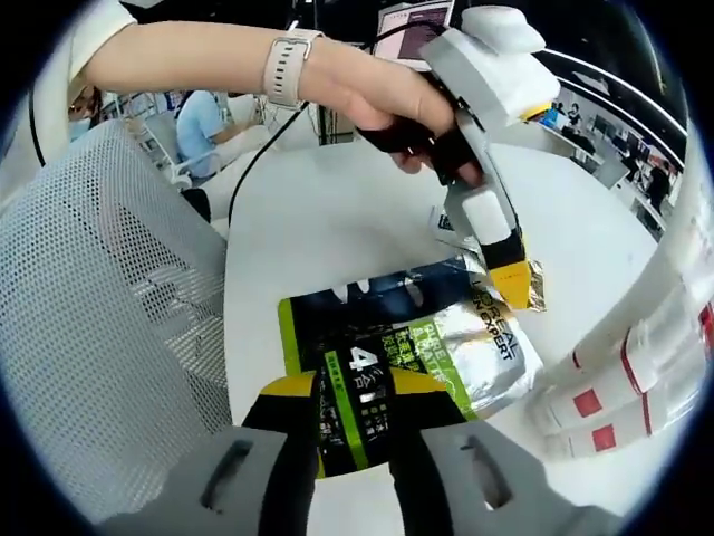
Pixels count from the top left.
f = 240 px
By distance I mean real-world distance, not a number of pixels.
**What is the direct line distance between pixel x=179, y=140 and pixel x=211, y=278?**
130.0 cm

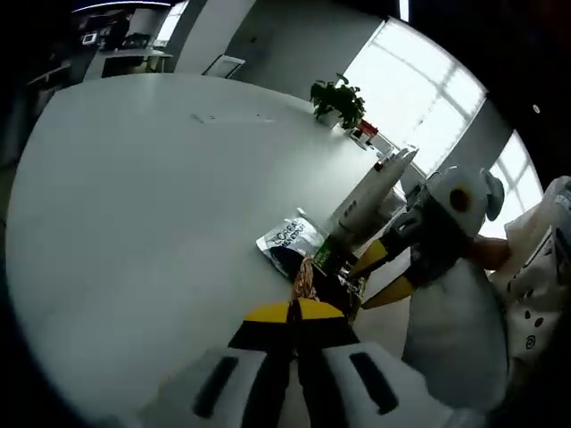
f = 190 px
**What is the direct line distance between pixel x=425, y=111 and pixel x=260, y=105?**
235.6 cm

